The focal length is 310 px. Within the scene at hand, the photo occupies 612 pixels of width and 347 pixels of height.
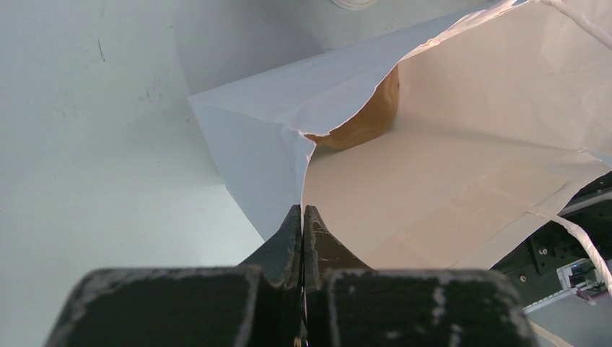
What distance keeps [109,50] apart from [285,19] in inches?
8.61

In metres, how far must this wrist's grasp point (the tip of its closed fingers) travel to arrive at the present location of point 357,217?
0.125

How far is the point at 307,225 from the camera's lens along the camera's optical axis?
11.4 centimetres

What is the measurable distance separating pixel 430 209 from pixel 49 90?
41.6 cm

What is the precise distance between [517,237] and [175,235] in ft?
1.102

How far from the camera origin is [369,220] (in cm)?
25.9

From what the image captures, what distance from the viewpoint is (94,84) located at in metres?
0.353

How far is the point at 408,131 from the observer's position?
1.179ft

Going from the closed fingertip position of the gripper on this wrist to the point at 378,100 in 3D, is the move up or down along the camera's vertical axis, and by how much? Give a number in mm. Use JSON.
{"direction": "up", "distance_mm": 102}

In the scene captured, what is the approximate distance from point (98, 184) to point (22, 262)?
0.348 ft

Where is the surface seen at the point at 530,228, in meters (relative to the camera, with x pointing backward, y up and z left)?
(-0.211, -0.037, -0.154)

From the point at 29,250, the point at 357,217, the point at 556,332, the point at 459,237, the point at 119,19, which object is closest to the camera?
the point at 459,237

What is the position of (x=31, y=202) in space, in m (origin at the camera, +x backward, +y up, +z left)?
(-0.330, -0.030, 0.297)

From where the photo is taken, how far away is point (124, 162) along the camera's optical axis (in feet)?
1.164

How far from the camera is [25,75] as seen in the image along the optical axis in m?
0.338

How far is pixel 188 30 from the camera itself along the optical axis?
0.383 meters

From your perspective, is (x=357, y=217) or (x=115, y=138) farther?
(x=115, y=138)

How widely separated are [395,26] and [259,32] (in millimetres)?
200

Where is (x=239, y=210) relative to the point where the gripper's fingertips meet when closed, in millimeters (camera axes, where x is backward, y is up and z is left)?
(-232, -27, 83)

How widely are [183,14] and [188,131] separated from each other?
0.149 m

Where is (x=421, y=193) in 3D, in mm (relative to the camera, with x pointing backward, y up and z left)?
(-271, -16, -100)

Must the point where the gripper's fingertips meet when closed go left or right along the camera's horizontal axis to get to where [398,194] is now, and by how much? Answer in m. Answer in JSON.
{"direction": "right", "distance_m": 0.082}

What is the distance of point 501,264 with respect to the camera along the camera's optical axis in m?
0.458

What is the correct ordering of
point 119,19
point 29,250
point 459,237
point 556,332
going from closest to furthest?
point 459,237, point 29,250, point 119,19, point 556,332

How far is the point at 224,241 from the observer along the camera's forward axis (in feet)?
1.229

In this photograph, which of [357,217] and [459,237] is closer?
[459,237]

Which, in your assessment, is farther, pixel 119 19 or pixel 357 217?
pixel 119 19
